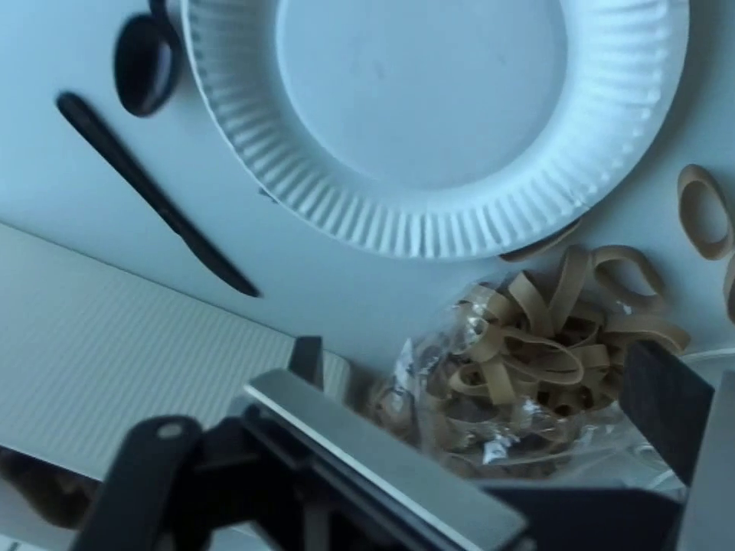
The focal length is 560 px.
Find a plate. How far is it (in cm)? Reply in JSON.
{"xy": [424, 92], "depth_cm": 27.8}
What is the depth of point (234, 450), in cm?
10.8
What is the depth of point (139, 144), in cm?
35.3
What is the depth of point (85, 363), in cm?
40.0
